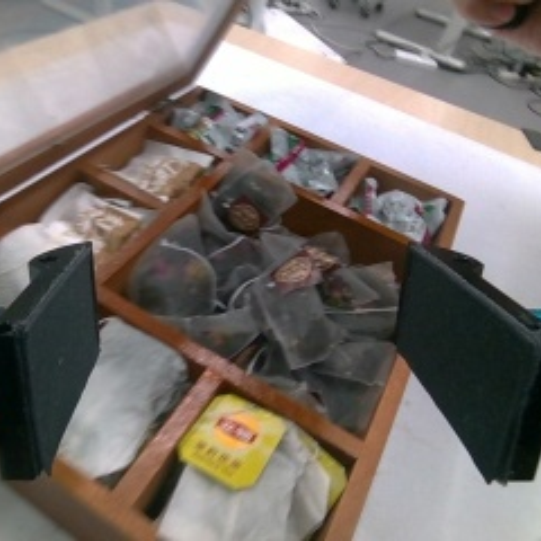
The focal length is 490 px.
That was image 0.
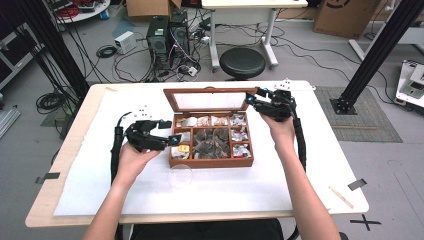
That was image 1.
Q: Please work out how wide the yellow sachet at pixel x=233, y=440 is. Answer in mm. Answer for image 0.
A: 27
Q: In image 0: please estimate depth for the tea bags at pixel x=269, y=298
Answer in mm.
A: 207
